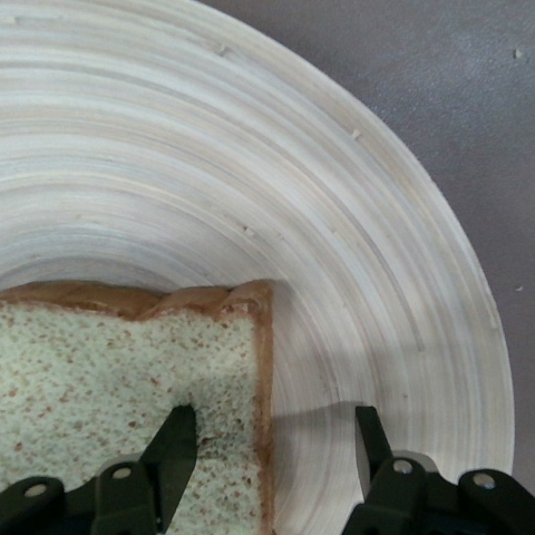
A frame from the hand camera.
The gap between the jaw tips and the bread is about 7.6 cm.
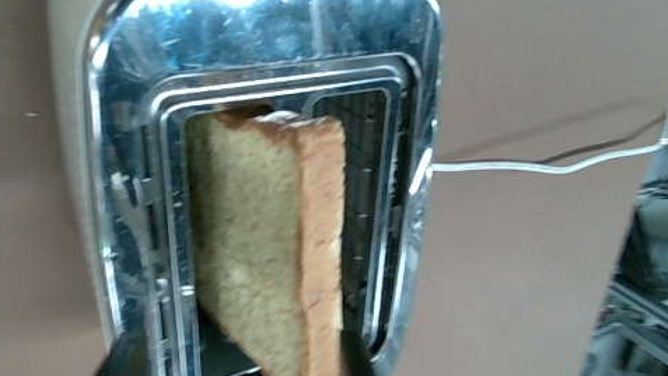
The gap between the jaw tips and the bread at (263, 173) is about 5.7 cm.
